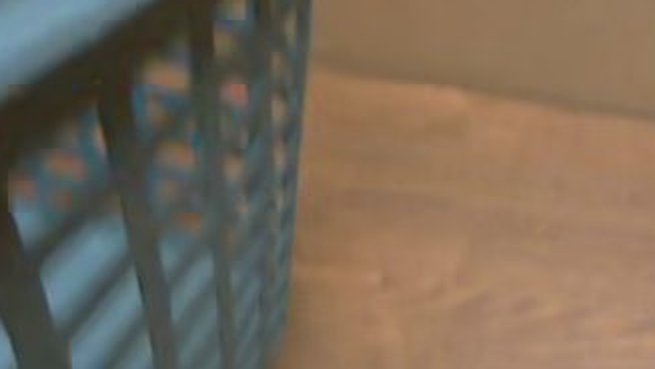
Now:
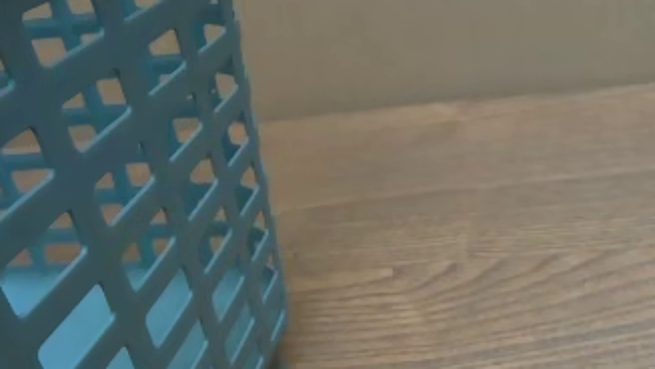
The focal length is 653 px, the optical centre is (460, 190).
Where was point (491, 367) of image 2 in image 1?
out of view
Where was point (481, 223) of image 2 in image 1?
[473, 246]
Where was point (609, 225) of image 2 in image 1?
[591, 280]
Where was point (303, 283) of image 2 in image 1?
[297, 271]
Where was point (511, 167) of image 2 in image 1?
[512, 188]
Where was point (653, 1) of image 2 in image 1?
out of view
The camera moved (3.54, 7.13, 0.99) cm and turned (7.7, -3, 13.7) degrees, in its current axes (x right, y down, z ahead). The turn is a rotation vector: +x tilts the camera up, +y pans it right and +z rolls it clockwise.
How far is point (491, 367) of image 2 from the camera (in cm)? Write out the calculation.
Match in image 1: out of view, so can't triangulate
Depth ~ 32.9 cm
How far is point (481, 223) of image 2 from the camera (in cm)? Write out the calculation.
Match in image 1: (473, 246)
Lens distortion: small
Corrected for the turn = (473, 246) rotated by (-7.7, 3, -13.7) degrees = (531, 326)
Parallax in y = 326 - 223 = 103 px
Pixels from centre = 326 - 190 = 136 px
Depth = (focal length * move down - pixels from centre * move ahead) / parallax = (653 * 7.13 - 136 * 0.99) / 103 = (4655.89 - 134.64) / 103 = 4521.25 / 103 = 43.9 cm
